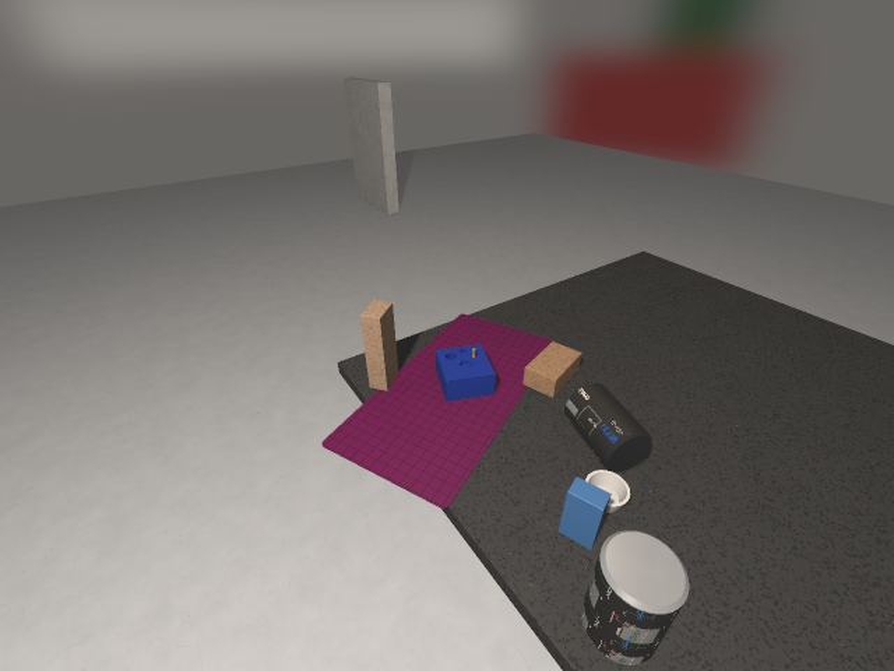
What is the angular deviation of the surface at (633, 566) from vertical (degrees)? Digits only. 90
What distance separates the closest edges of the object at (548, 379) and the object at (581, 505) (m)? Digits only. 0.219
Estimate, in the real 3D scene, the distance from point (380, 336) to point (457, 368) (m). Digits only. 0.138
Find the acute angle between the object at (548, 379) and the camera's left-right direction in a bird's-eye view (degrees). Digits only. 51
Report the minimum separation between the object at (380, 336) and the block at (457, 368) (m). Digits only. 0.067
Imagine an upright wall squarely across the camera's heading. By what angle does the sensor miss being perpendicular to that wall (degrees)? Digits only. 56
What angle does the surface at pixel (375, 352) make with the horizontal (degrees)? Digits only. 90
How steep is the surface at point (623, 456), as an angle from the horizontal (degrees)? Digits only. 90
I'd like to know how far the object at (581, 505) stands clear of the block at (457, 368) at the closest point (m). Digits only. 0.238
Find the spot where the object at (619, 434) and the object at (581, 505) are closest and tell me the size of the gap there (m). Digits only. 0.082
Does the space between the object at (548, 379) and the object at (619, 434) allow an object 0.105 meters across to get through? No
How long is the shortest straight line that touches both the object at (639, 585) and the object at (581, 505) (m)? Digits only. 0.041
